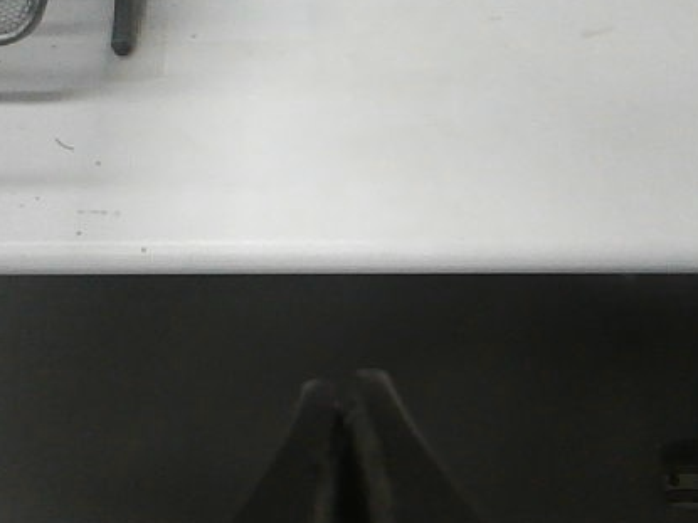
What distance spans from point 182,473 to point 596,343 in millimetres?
587

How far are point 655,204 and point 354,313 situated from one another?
0.80 metres

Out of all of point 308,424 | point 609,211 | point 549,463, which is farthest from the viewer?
point 549,463

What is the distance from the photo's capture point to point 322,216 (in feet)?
1.28

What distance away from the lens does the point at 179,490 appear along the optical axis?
1.10 meters

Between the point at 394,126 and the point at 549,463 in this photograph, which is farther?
the point at 549,463

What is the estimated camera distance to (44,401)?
1.15m

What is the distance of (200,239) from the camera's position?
0.39m

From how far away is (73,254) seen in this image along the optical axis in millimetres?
385

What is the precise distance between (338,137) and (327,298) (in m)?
0.77

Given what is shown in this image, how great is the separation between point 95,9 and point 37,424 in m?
0.84

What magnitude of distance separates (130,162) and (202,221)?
4.9 cm

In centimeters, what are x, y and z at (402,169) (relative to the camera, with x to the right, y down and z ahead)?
(2.6, -4.5, 39.8)

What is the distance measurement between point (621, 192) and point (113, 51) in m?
0.27

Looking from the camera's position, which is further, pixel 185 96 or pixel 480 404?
pixel 480 404

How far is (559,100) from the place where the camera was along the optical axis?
41.2cm

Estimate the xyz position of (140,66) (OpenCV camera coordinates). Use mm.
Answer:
(-108, -101, 423)

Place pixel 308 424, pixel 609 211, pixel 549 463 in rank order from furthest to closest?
pixel 549 463
pixel 609 211
pixel 308 424

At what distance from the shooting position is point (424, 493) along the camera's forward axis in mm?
82

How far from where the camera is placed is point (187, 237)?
1.268 feet

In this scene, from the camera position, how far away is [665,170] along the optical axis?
1.299ft

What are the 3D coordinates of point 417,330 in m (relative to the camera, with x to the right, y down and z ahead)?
(0.097, 0.096, 1.169)

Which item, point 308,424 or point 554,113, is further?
point 554,113
